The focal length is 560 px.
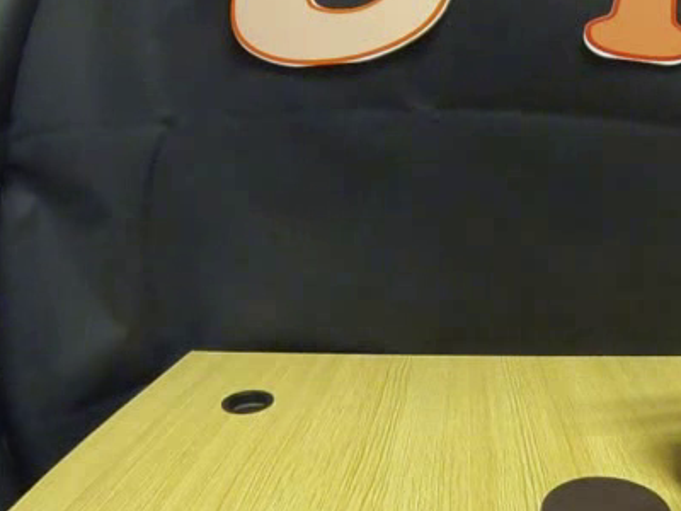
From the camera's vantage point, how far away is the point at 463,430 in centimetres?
48.3

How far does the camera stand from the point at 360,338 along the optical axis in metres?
0.674

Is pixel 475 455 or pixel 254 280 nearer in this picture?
pixel 475 455

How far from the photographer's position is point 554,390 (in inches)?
21.25

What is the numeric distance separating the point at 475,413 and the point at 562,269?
0.220 meters

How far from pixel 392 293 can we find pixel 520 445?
26.6 centimetres

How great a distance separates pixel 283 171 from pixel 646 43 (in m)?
0.435

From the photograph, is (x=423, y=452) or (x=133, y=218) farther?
(x=133, y=218)

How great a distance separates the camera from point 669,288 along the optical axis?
1.853 ft

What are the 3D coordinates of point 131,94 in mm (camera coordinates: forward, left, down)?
(629, 276, -234)

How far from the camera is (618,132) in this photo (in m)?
0.532

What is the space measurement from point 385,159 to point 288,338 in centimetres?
27.9

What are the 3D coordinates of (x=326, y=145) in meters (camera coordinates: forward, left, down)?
(0.616, 0.022, -0.141)

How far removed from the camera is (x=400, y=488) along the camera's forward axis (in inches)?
15.72

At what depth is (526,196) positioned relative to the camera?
0.578 m

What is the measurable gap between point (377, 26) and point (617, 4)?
26.0cm

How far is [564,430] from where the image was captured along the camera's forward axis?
459 mm

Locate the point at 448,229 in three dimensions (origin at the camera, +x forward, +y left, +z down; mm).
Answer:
(610, -121, -35)

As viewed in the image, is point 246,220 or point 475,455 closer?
point 475,455

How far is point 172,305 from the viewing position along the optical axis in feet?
2.347

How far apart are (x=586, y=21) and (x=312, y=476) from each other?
1.910ft
